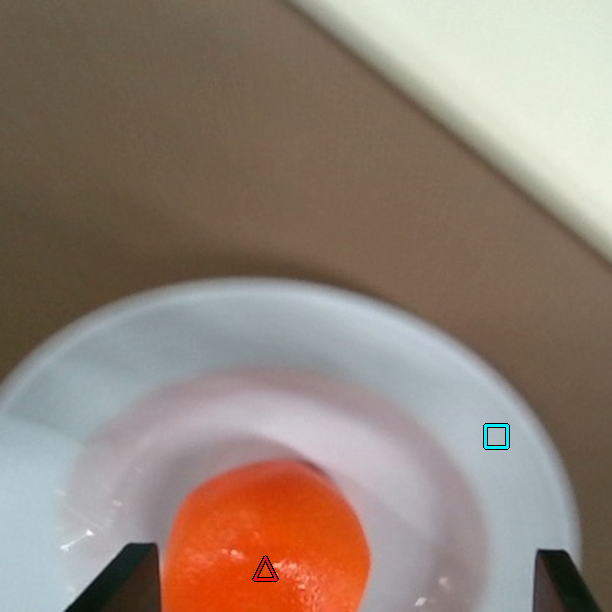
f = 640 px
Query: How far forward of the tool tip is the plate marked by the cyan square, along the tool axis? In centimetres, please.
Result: 5.1 cm.
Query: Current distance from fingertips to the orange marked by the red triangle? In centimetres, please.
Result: 3.9 cm.
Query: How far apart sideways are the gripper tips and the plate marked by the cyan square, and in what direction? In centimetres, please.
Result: Right: 4.7 cm.
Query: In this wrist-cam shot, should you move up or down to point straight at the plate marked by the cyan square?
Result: Up.
